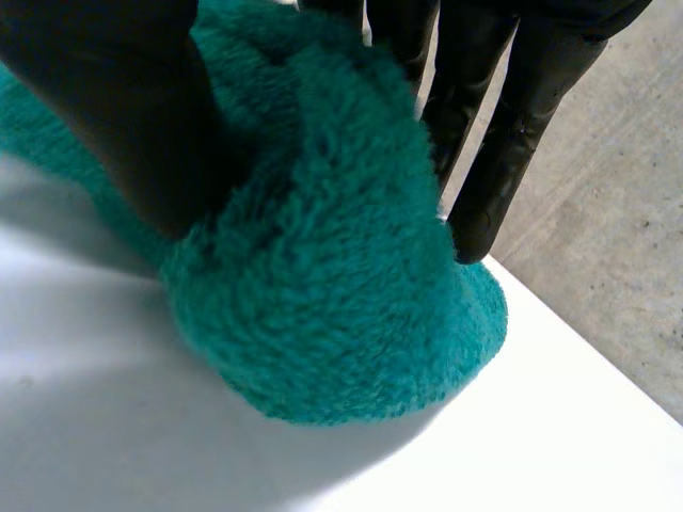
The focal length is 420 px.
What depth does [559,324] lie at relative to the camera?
1.668 ft

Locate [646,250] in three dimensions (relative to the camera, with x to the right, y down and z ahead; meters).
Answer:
(0.374, -0.003, 0.504)

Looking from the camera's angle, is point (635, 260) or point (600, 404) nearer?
point (600, 404)

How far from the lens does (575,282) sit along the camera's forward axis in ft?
1.794

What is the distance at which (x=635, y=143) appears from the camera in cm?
51.7

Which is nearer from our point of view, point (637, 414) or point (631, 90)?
point (637, 414)

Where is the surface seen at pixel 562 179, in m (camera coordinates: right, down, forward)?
(0.303, -0.098, 0.562)

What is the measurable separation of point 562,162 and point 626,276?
0.168m

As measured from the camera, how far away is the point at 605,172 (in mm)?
534

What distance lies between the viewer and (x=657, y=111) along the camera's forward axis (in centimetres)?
50.6

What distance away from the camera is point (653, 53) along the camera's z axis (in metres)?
0.511

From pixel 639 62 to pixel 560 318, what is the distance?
0.336m

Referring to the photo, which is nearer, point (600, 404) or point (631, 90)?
point (600, 404)

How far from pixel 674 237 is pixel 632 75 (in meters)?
0.209

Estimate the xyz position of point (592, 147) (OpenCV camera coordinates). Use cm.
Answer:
(33.3, -13.7, 54.4)

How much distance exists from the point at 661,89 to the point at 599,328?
0.301m

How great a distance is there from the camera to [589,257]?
0.539m

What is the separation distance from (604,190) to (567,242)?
0.079 meters

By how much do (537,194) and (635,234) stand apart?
12.6 centimetres

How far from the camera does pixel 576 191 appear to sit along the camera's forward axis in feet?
1.811

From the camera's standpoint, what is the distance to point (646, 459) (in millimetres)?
286
